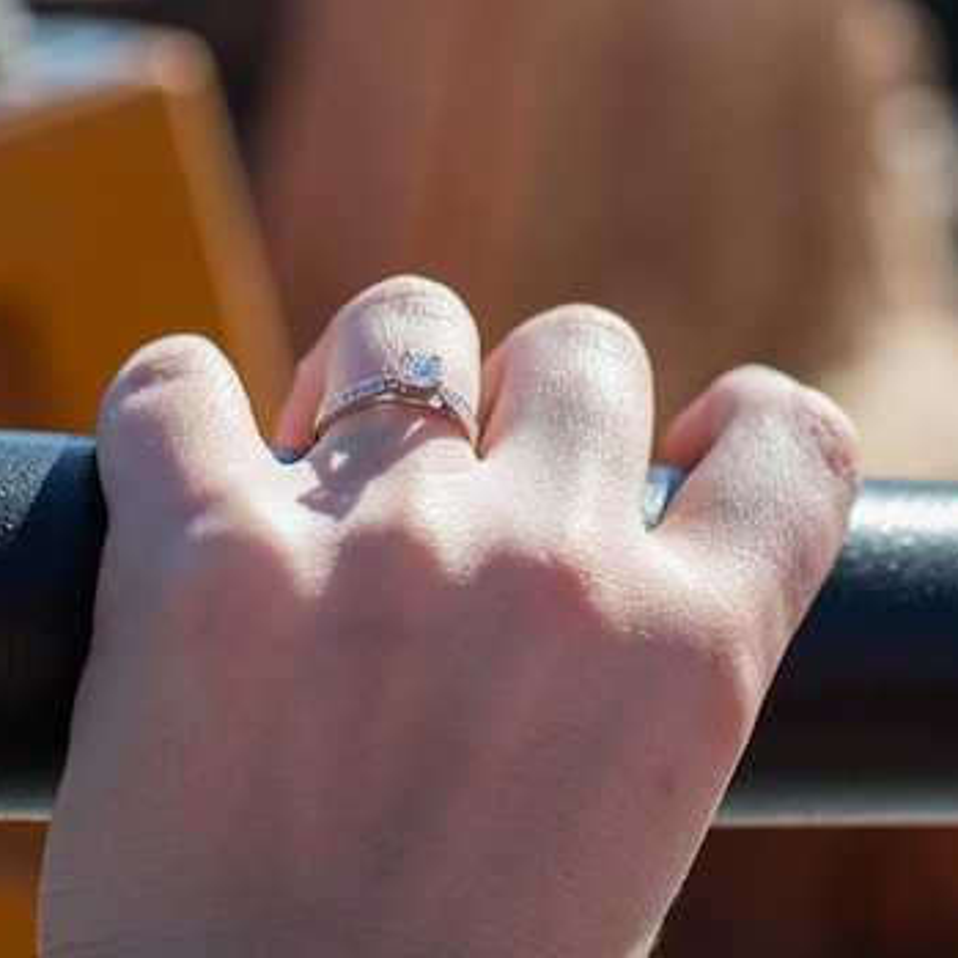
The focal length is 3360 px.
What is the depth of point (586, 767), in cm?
38.2
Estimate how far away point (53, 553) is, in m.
0.38
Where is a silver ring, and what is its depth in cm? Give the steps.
Location: (402, 391)
Opposite edges: (322, 404), (462, 396)
Size in pixels = sqrt((462 - 322)^2 + (404 - 396)^2) = 140 px
Real size ≈ 1.7 cm
Distance from the camera = focal length * real size / size in pixels = 3360 * 1.7 / 140 = 40.8 cm
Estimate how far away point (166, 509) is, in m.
0.39
